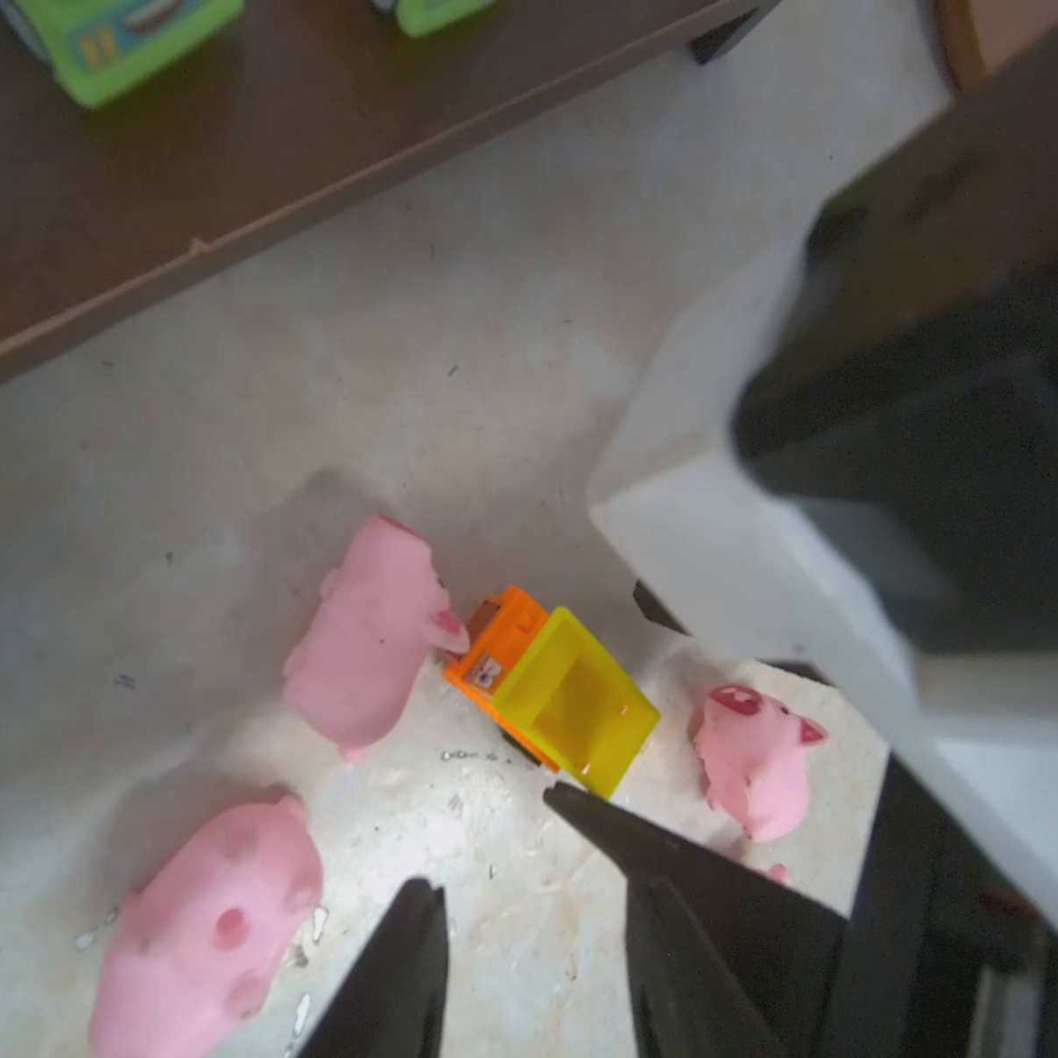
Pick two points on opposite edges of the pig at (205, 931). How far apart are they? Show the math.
Real size: about 3.0 cm
Edge pixels: (136, 894), (276, 970)
Size in the image = sqrt((276 - 136)^2 + (970 - 894)^2) = 159 px
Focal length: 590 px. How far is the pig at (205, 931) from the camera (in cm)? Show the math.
Distance = focal length * real size / size in the image = 590 * 3.0 / 159 = 11.1 cm
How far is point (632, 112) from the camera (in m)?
0.170
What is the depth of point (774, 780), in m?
0.170
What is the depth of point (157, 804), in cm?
12.8
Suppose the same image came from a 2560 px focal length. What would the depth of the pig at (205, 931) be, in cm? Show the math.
Distance = focal length * real size / size in the image = 2560 * 3.0 / 159 = 48.3 cm
